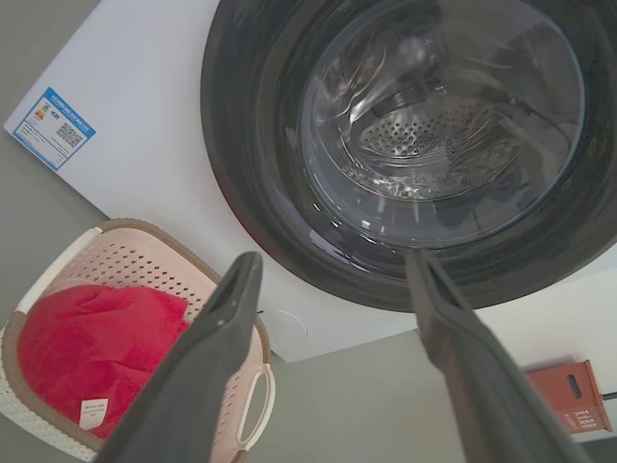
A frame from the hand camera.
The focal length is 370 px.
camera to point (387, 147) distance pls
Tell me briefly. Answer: From where the picture was taken, point (387, 147) is about 483 mm away.
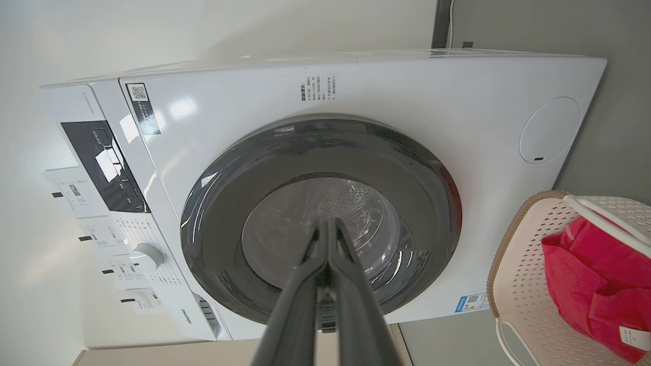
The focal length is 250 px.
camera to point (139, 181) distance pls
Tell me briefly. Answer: From where the picture was taken, point (139, 181) is about 426 mm away.
